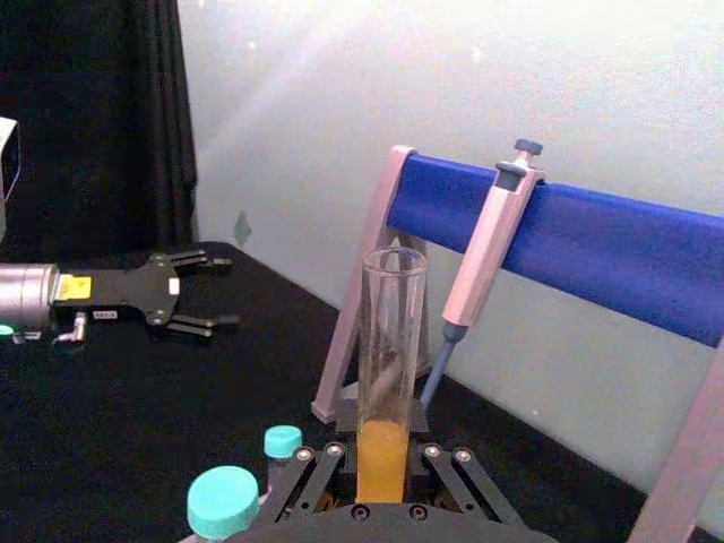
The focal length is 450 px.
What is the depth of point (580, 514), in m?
0.38
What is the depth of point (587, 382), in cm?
42.8
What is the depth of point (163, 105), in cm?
91.1
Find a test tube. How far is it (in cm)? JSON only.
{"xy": [396, 277], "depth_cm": 10.9}
